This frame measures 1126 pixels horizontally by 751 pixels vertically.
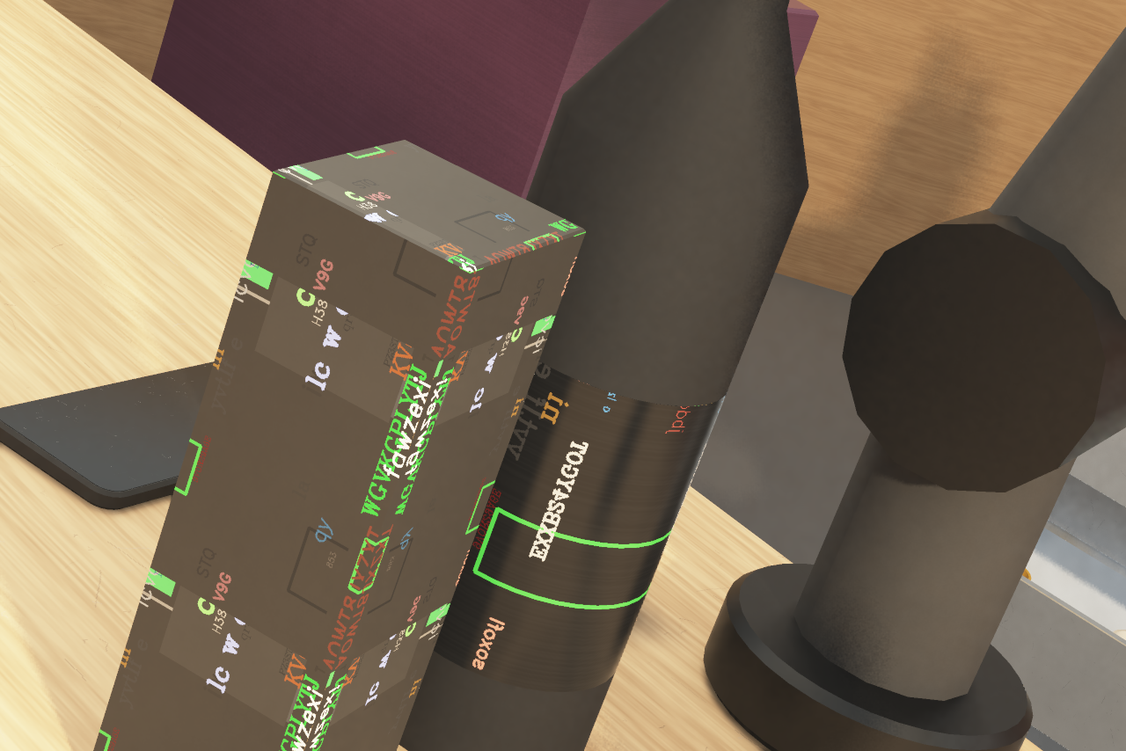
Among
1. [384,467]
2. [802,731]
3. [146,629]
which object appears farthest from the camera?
[802,731]

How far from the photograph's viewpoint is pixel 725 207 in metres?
0.774

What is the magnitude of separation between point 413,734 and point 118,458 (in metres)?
0.192

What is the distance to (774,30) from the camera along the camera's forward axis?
78.1 cm

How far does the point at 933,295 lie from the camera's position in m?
0.886

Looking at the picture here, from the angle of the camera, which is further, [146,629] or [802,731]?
[802,731]

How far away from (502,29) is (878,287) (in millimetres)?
1462

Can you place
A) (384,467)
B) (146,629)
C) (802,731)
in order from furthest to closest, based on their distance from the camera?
(802,731) > (146,629) > (384,467)

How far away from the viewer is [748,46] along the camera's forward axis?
775 mm

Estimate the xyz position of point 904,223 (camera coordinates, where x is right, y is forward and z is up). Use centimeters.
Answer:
(65.5, 463.3, 29.1)

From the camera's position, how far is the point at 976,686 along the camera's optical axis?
97.5 centimetres

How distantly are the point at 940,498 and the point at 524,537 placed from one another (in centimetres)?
18.5

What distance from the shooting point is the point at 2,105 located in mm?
1312

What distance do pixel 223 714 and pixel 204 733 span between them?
0.011m

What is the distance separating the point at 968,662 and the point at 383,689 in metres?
0.281

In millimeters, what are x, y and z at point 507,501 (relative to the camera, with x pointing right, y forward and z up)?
(-19, 816, -43)

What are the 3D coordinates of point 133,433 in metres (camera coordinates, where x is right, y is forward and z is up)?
(-0.176, 0.988, -0.024)

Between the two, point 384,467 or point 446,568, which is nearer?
point 384,467

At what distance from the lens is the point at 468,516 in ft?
2.521

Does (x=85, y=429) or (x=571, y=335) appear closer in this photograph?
(x=571, y=335)

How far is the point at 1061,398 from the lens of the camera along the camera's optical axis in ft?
2.849

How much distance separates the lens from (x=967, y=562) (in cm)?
92.3

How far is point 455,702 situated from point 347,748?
80 millimetres
